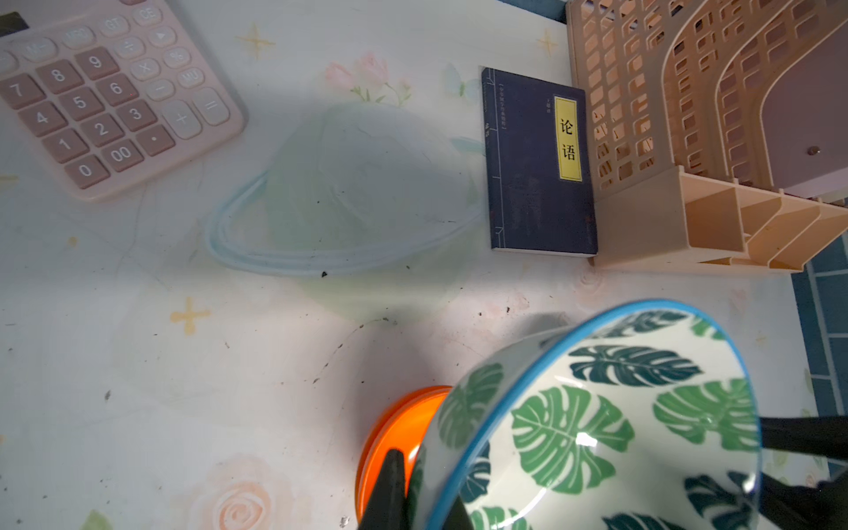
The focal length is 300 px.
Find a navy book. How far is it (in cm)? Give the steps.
Pixel: (534, 113)
Edge pixels: (534, 78), (544, 252)
Size in pixels = sqrt((544 - 534)^2 + (252 - 78)^2) = 174 px
True size: about 18.5 cm
Depth = focal length * true size / size in pixels = 300 * 18.5 / 174 = 31.9 cm
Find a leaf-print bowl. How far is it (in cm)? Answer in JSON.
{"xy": [599, 427], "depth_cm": 13.9}
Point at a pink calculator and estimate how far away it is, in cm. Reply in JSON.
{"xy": [119, 104], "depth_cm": 19.4}
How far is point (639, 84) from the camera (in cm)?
29.5
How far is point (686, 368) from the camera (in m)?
0.114
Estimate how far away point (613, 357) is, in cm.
12.1
